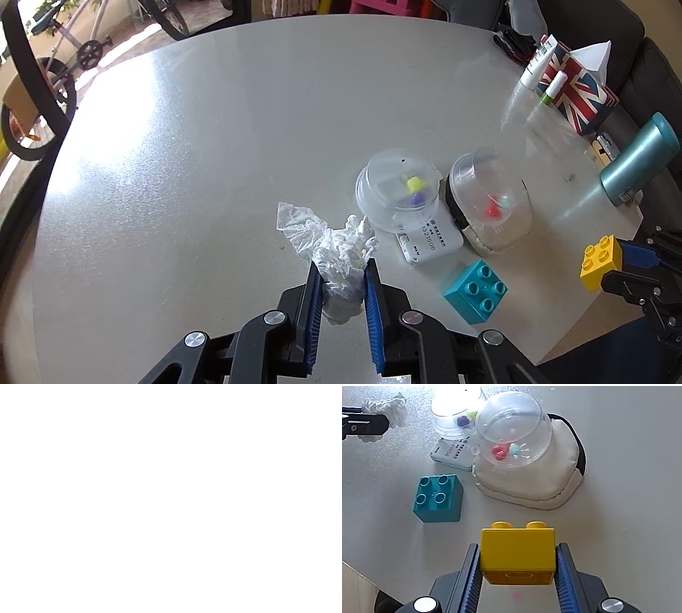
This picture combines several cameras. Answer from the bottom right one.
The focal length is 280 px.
the yellow toy brick at (519, 553) measured width - 3.2 centimeters
the tissue at (388, 408) observed depth - 22.8 centimeters
Distance (the tissue at (388, 408), the yellow toy brick at (519, 553)) - 18.8 centimeters
